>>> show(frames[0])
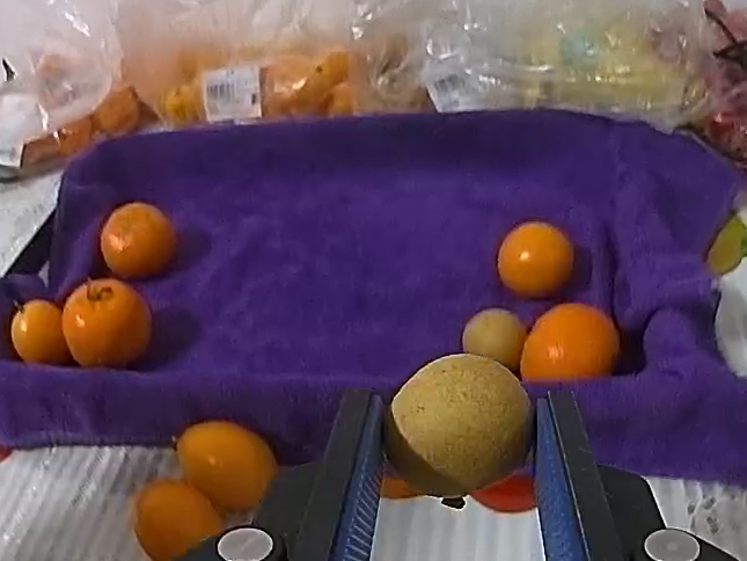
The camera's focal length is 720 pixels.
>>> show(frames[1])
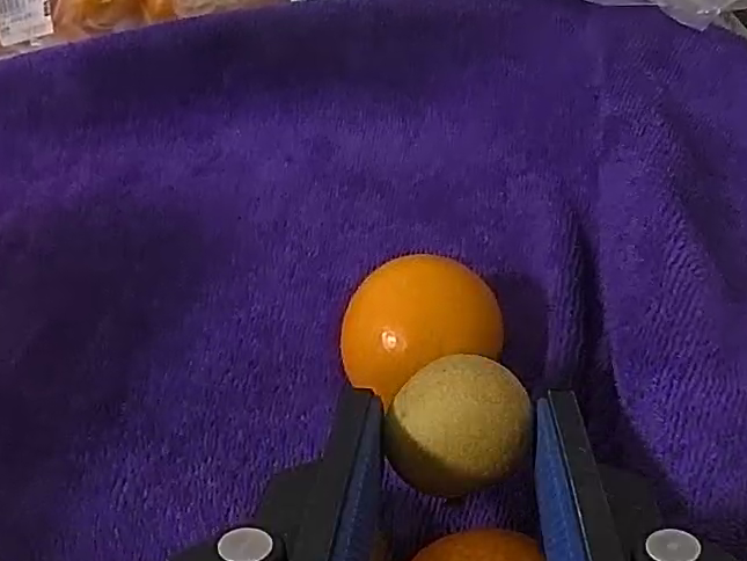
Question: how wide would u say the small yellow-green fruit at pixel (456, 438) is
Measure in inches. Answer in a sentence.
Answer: The estimated width of the small yellow-green fruit at pixel (456, 438) is 1.0in.

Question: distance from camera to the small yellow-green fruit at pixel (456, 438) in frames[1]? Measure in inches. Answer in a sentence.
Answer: Measured from the camera, the small yellow-green fruit at pixel (456, 438) in frames[1] is 4.4in away.

